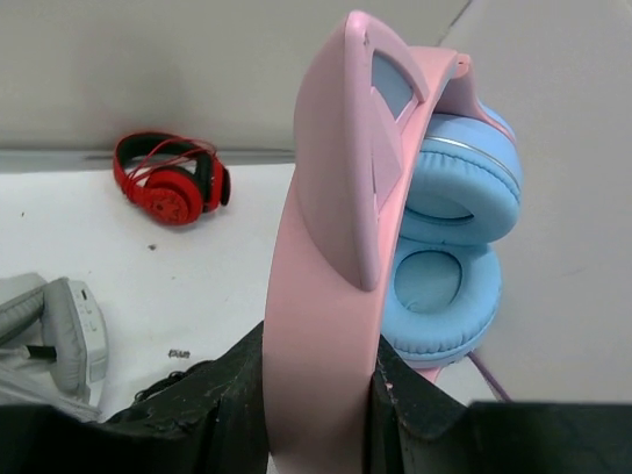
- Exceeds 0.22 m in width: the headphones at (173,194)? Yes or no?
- no
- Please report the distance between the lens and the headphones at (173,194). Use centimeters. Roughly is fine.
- Its depth is about 64 cm.
